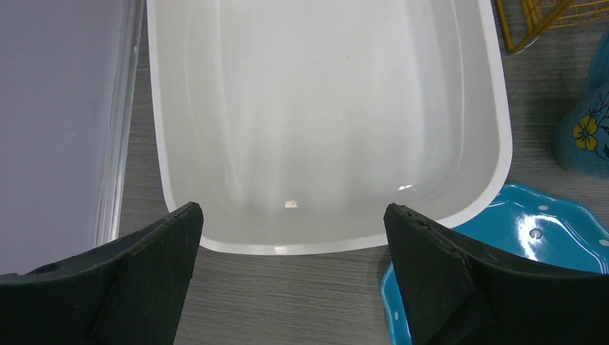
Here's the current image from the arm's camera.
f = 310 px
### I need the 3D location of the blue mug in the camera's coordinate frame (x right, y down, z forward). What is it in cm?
(19.5, -2.6, 21.7)

